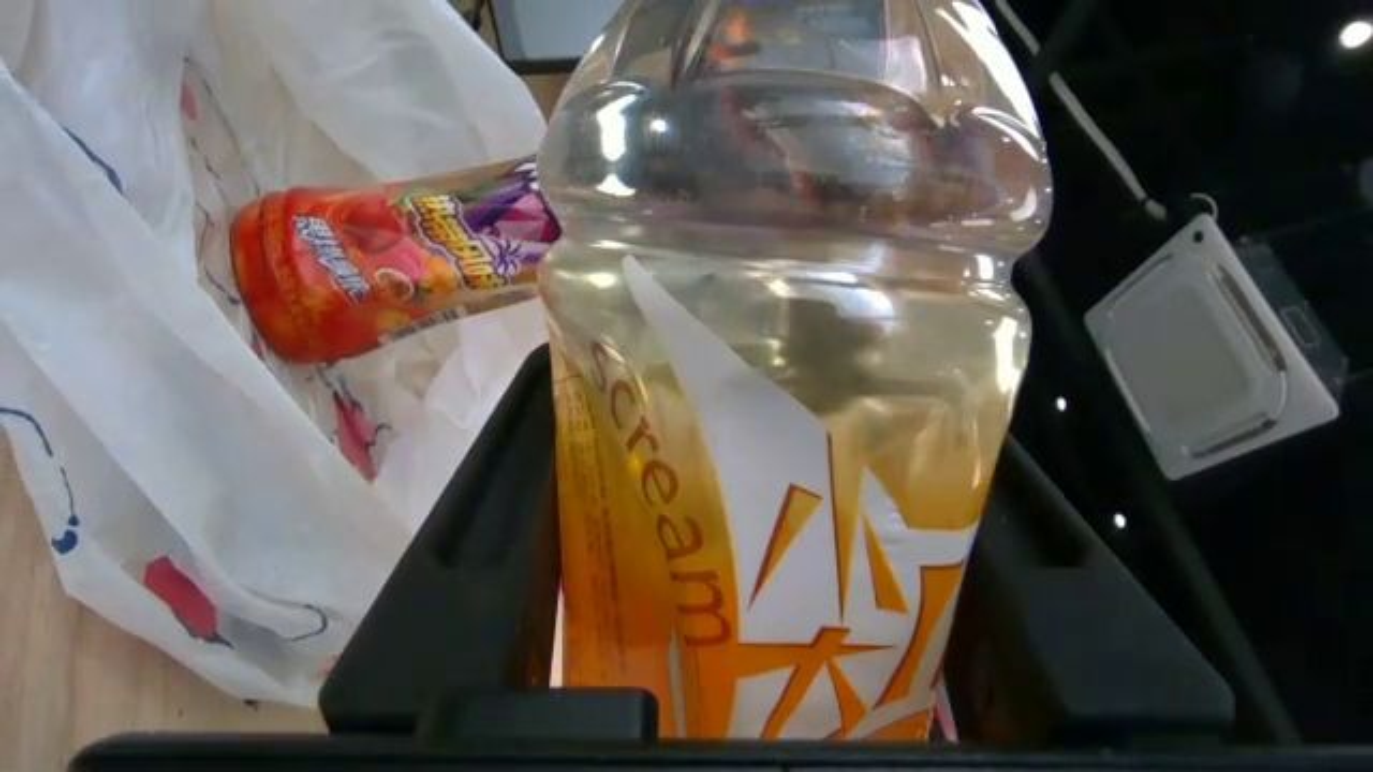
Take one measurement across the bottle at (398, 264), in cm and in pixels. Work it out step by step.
Real size ≈ 5.3 cm
Opposite edges: (388, 185), (407, 332)
Size in the image = √((407 - 388)² + (332 - 185)²) = 148 px
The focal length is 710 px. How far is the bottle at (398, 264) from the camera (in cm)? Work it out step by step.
Depth = focal length × real size / size in the image = 710 × 5.3 / 148 = 25.4 cm
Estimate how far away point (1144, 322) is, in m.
2.692
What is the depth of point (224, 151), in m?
0.257
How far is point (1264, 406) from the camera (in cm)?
230.8
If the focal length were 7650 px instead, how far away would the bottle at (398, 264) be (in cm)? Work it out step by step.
Depth = focal length × real size / size in the image = 7650 × 5.3 / 148 = 274.0 cm
